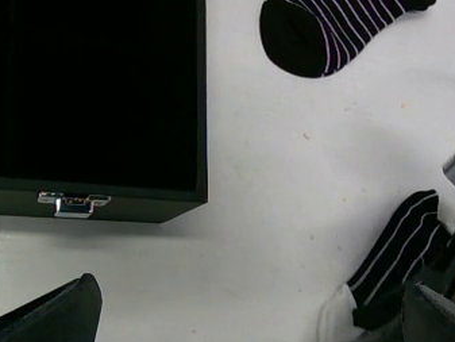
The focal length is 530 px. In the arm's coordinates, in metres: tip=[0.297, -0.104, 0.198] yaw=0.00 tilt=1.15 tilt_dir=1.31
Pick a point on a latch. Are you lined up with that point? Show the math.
Latch: at (73, 204)
Going straight down, the gripper lands at: (102, 315)
Gap right in the image ≈ -0.032 m
Gap up in the image ≈ 0.047 m
Image right, in the arm's axes = (cos(yaw), sin(yaw)) = (cos(0.00), sin(0.00)) = (1.000, 0.000)
Image up, in the arm's axes = (-sin(yaw), cos(yaw)) = (0.000, 1.000)
Move = gap right × image right + gap up × image up = -0.032 × (1.000, 0.000) + 0.047 × (0.000, 1.000) = (-0.032, 0.047) m
Target = tip + move = (0.297, -0.104) + (-0.032, 0.047) = (0.265, -0.057) m
Length of the move = √((-0.032)² + 0.047²) = 0.057 m
Lined up (within 0.02 m)? 0.057 ≥ 0.02, so no
